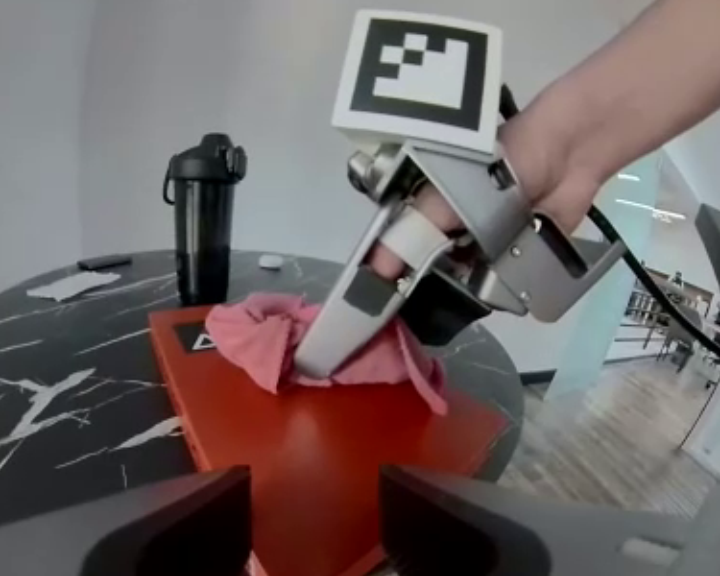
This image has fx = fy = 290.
How far off is the spot at pixel (517, 459) from whoever took this picture in cm? A rough figure will do. Just the number. Answer: 113
How far off is the spot at pixel (294, 112) from whoever took this picture in cm? A rough figure will do. Just the number. Answer: 88
How far off is the spot at pixel (208, 411) from whoever took this picture in cm? A rough figure will do. Just the number. Answer: 13
How far off is the spot at pixel (290, 127) from whoever took this picture in cm? A rough figure will do. Just the number. Answer: 89
How far off is the spot at pixel (312, 442) from whoever took this picture in cm? A rough figure will do. Just the number. Answer: 12
